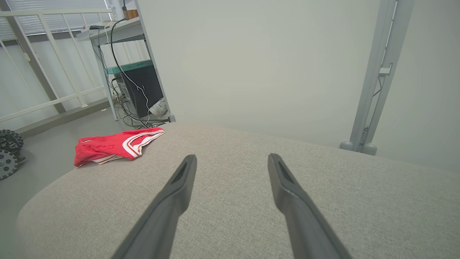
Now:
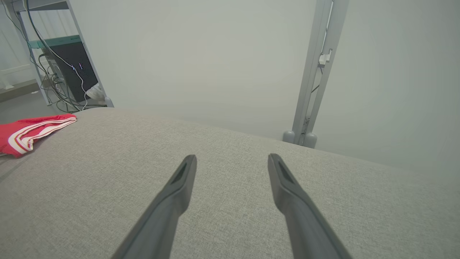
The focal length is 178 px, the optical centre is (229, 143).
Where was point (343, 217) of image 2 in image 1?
[425, 214]
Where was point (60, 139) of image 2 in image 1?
[159, 147]
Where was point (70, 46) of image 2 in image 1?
[135, 71]
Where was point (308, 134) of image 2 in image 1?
[367, 145]
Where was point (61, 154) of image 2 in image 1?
[166, 158]
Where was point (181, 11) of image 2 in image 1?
[244, 38]
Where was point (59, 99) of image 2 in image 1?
[125, 115]
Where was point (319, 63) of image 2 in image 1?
[379, 74]
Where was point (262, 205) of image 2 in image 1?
[349, 202]
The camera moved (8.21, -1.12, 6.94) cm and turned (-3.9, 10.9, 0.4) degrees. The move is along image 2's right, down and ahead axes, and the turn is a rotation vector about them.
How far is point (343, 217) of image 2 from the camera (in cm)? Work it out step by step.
Match in image 1: (425, 214)
Lens distortion: too large to triangulate
Depth ≈ 20.8 cm
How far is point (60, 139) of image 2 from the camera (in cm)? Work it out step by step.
Match in image 1: (159, 147)
Lens distortion: too large to triangulate
Depth ≈ 36.9 cm
